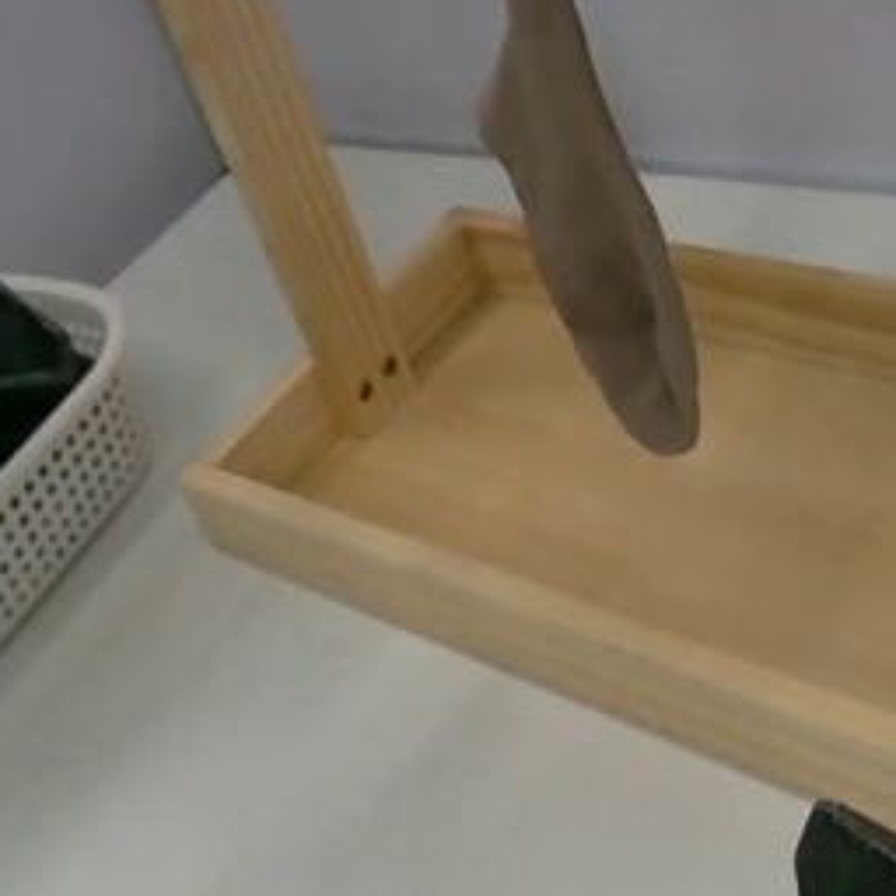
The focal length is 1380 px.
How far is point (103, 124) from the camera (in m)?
1.00
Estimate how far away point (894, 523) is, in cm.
58.3
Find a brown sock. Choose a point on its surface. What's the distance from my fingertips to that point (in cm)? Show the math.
Where the fingertips would meet: at (371, 828), depth ≈ 14.9 cm
Brown sock: at (540, 120), depth ≈ 43.3 cm
Forward = object depth − fingertip depth = 43.3 − 14.9 = 28.4 cm
Right of the fingertips ≈ 4.6 cm
Down from the fingertips ≈ -18.5 cm
Distance = √(forward² + right² + down²) = √(28.4² + 4.6² + (-18.5)²) = 34.2 cm
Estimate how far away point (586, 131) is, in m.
0.43
